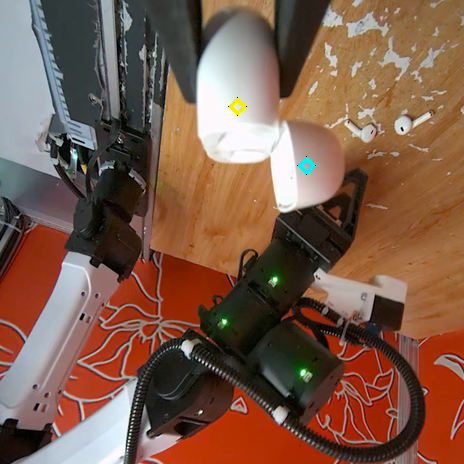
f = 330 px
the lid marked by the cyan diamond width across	0.02 metres.
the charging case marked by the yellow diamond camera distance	0.07 metres.
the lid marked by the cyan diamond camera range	0.08 metres.
